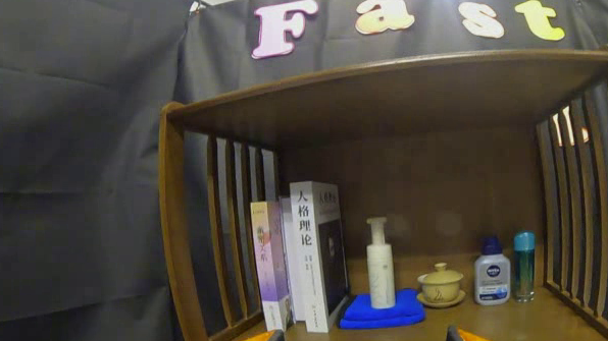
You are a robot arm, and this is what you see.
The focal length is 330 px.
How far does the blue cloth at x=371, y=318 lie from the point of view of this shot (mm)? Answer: 453
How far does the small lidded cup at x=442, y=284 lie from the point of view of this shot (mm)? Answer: 481
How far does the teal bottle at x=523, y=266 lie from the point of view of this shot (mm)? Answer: 439
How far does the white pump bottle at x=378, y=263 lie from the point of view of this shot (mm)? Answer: 520
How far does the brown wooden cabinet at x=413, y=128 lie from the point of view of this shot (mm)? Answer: 588
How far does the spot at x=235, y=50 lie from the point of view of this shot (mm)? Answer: 1375
